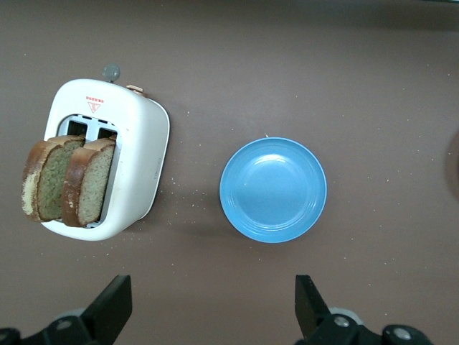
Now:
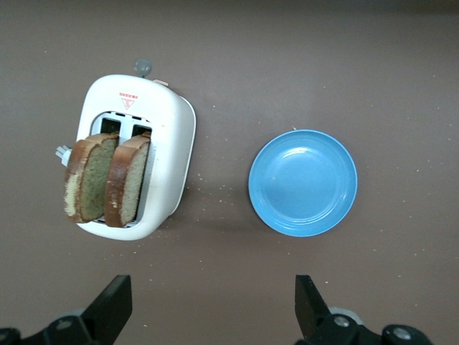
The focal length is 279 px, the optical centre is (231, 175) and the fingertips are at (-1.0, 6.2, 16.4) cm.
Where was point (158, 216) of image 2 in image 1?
[123, 218]
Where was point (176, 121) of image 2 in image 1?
[142, 125]
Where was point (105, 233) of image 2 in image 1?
[69, 233]
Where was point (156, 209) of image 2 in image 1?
[120, 211]
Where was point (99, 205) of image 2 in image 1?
[62, 205]
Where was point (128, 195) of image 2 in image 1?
[87, 196]
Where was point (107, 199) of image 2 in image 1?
[64, 199]
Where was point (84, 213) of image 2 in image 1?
[43, 212]
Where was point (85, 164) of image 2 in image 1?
[44, 165]
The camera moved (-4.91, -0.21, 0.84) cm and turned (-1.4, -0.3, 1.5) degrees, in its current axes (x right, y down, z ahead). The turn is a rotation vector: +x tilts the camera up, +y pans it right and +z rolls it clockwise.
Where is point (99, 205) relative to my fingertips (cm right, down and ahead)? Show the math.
Match in image 1: (62, 205)
Lens distortion: small
Corrected for the turn = (62, 205) rotated by (1.4, 0.3, -1.5) degrees = (65, 202)
Parallax in x = 65 - 99 = -34 px
Pixels from centre = 65 - 231 = -166 px
Depth = (focal length · move right - pixels from centre · move ahead) / parallax = (279 · (-4.91) - (-166) · 0.84) / (-34) = (-1369.89 - (-139.44)) / (-34) = -1230.45 / (-34) = 36.2 cm
Right of the camera ≈ -17.4 cm
Down from the camera ≈ 3.9 cm
Offset = (right, down, depth) - fingertips = (-17.4, 3.9, 36.2) - (-1.0, 6.2, 16.4) = (-16.4, -2.3, 19.8) cm
Between the fingers? no
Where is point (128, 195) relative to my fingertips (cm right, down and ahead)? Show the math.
Match in image 1: (87, 196)
Lens distortion: small
Corrected for the turn = (87, 196) rotated by (1.4, 0.3, -1.5) degrees = (90, 193)
Parallax in x = 90 - 128 = -38 px
Pixels from centre = 90 - 231 = -141 px
Depth = (focal length · move right - pixels from centre · move ahead) / parallax = (279 · (-4.91) - (-141) · 0.84) / (-38) = (-1369.89 - (-118.44)) / (-38) = -1251.45 / (-38) = 32.9 cm
Right of the camera ≈ -12.3 cm
Down from the camera ≈ 2.3 cm
Offset = (right, down, depth) - fingertips = (-12.3, 2.3, 32.9) - (-1.0, 6.2, 16.4) = (-11.3, -3.9, 16.5) cm
Between the fingers? no
